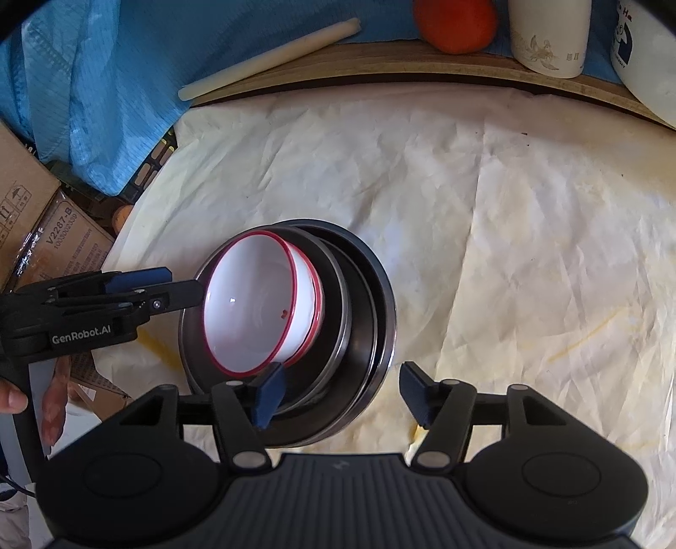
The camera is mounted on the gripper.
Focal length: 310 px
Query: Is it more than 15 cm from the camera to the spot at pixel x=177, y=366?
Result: Yes
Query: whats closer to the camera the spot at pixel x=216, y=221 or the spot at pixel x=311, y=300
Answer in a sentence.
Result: Pretty sure it's the spot at pixel x=311, y=300.
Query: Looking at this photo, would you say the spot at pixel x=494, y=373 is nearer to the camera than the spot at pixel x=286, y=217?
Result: Yes
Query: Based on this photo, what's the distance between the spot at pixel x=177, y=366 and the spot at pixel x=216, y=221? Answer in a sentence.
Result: They're about 15.2 cm apart.
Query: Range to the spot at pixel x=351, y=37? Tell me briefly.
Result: Looks like 23.7 cm.
